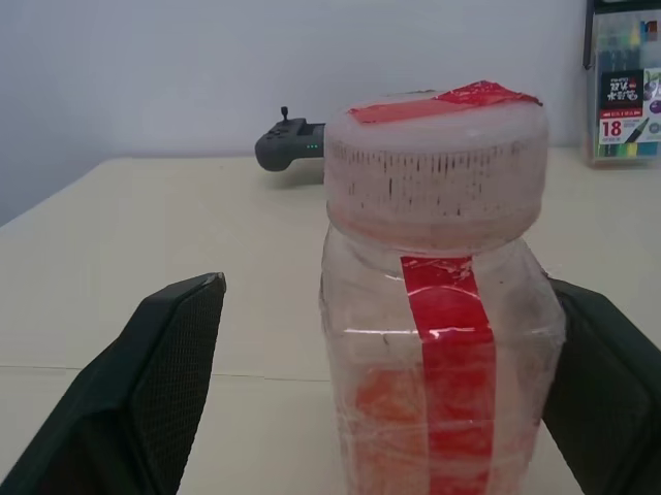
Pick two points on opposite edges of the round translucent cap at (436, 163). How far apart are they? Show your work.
Actual size ≈ 2.1 cm
Edge pixels: (433, 114), (442, 249)
Apparent size = √((442 − 433)² + (249 − 114)²) = 135 px
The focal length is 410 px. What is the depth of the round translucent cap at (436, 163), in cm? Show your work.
Distance from the camera = focal length × actual size ÷ apparent size = 410 × 2.1 ÷ 135 = 6.4 cm
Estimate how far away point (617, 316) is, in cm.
7.0
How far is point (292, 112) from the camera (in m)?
0.527
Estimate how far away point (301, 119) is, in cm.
47.3
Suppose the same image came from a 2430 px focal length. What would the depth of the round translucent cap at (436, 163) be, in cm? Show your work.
Distance from the camera = focal length × actual size ÷ apparent size = 2430 × 2.1 ÷ 135 = 37.8 cm
